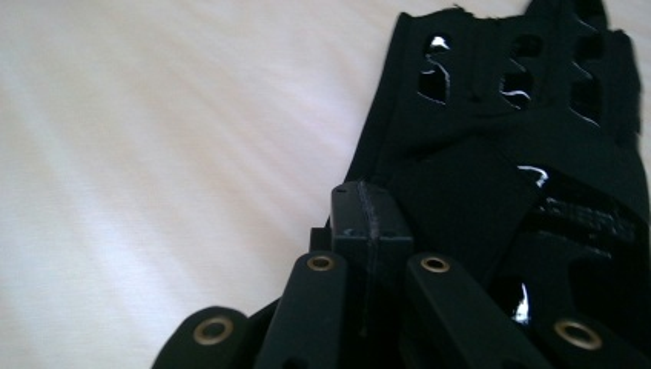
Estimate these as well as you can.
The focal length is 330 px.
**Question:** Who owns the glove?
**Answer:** The photo can't show who owns the glove.

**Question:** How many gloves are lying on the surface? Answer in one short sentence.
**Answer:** There is one glove on the surface.

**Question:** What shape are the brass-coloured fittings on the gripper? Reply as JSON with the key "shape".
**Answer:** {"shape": "round"}

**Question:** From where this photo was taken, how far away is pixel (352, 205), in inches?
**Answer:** 3.3 inches

